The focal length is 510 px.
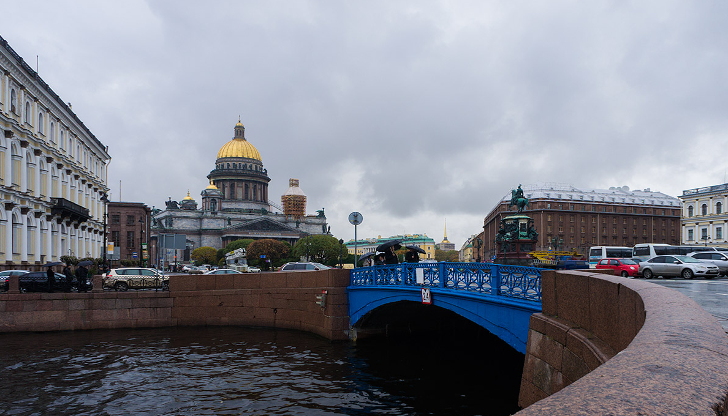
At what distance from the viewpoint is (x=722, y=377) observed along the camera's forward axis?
1.58 meters

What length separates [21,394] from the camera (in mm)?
11725

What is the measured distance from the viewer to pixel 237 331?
69.9 ft

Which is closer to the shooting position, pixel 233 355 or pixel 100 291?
pixel 233 355

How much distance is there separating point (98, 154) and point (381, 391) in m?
51.1

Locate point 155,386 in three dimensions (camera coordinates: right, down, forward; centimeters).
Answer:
(-496, 429, 1230)

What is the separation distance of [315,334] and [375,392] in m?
8.19

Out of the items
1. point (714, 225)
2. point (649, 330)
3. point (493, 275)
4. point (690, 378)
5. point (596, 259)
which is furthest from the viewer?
point (714, 225)

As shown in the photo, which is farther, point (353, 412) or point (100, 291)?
point (100, 291)

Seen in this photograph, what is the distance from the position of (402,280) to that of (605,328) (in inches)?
370

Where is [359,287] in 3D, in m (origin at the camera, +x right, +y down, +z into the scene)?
(-0.14, 2.76, 17.48)

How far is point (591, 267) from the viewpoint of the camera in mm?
24542

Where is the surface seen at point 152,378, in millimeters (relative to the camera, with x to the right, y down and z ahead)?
(-5388, 4376, 13187)

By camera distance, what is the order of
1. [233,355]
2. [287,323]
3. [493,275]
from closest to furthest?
[493,275]
[233,355]
[287,323]

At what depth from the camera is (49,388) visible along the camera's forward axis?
40.2 feet

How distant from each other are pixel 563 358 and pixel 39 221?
36888 millimetres

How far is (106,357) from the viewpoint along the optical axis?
52.2ft

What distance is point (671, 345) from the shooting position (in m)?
2.13

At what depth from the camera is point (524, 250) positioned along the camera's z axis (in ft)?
80.6

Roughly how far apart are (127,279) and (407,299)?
1732 cm

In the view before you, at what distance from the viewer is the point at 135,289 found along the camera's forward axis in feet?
84.5

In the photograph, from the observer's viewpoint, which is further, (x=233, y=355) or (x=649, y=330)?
(x=233, y=355)

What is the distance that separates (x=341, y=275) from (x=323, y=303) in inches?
47.7
